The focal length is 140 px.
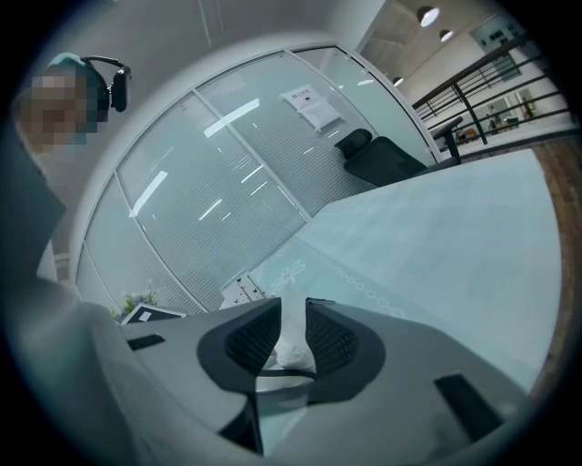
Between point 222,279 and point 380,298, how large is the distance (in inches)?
40.30

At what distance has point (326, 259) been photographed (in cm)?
36.1

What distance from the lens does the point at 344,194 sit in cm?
102.4

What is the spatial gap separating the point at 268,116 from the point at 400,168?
1060mm

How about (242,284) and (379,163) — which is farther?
(379,163)

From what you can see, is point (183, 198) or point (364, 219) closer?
point (364, 219)

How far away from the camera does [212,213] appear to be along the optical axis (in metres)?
0.880

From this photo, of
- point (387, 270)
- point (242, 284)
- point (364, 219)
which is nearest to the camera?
point (387, 270)

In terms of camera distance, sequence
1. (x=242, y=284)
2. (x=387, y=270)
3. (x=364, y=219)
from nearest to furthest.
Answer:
(x=387, y=270), (x=242, y=284), (x=364, y=219)

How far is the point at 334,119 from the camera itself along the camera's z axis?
97.4cm

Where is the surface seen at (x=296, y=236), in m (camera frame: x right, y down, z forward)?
(0.027, 0.045, 0.888)

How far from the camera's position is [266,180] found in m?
0.923

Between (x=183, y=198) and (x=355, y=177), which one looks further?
(x=355, y=177)

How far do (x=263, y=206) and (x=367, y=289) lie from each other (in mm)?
846

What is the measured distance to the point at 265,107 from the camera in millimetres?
894

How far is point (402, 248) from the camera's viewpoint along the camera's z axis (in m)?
0.192

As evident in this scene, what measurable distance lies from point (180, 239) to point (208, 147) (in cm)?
72.0

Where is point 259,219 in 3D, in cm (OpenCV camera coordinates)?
(-22.3, -6.5, 92.9)

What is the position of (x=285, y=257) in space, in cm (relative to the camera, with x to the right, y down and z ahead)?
(-3.4, 13.8, 66.9)

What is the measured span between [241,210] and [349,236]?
75.6 cm

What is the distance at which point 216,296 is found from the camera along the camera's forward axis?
2.982 feet

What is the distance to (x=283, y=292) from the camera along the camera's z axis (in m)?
0.373

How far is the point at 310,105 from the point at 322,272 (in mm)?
1333
